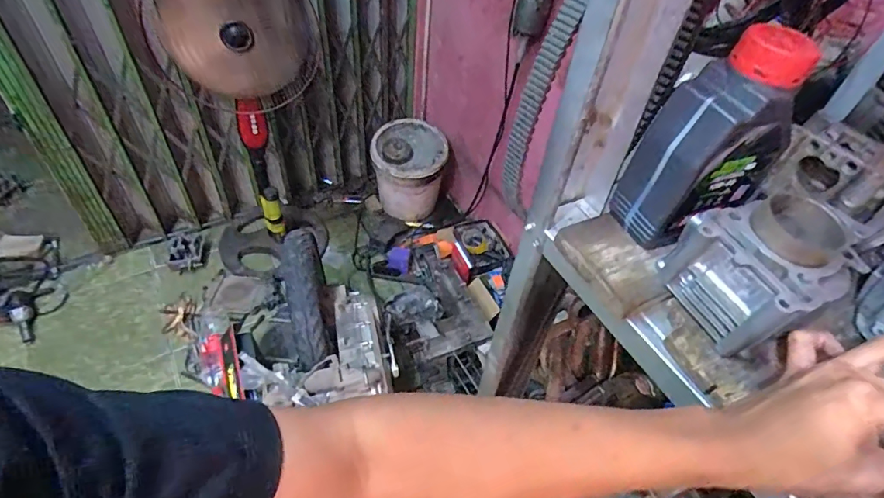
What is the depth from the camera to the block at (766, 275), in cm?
38.9
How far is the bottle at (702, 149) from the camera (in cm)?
40.4
